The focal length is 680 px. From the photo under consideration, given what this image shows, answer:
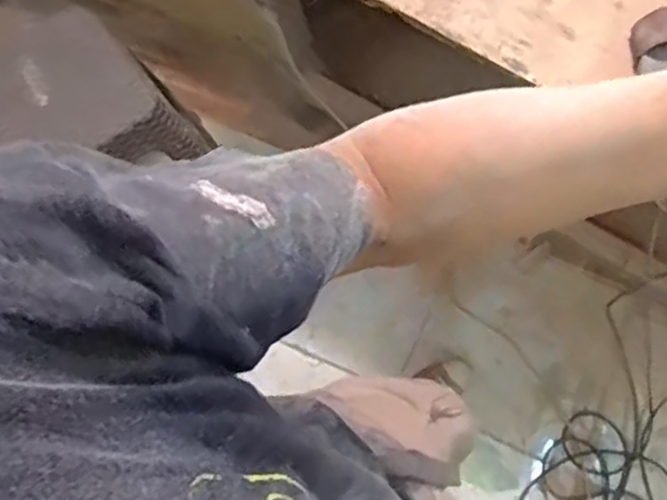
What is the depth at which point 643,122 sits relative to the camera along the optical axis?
294 millimetres

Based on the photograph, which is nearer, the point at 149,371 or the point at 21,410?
the point at 21,410

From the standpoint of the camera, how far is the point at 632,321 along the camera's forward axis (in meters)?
1.317

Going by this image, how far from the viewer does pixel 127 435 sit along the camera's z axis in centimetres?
21.4

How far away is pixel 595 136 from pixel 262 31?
1.488m

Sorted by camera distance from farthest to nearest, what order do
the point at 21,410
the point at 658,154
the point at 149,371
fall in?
the point at 658,154, the point at 149,371, the point at 21,410

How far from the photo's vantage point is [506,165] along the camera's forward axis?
31.9 centimetres

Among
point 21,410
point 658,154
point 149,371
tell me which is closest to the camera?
point 21,410

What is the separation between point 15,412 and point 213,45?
5.491ft

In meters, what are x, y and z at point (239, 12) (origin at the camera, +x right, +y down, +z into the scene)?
(-0.213, -0.574, 1.668)

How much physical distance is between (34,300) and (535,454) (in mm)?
1300

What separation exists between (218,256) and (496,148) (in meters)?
0.141

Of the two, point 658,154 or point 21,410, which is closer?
point 21,410

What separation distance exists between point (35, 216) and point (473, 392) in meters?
1.275

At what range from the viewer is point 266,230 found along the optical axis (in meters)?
0.276

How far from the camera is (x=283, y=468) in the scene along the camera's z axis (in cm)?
29.5

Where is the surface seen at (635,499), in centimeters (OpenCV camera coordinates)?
(59.9, 49.1, 130.2)

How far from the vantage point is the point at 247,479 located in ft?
0.860

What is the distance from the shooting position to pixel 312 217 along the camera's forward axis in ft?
0.969

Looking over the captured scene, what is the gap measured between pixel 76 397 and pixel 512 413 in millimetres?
1272

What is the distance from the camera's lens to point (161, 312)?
234 millimetres

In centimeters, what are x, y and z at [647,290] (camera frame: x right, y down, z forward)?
(63.7, 8.2, 129.9)
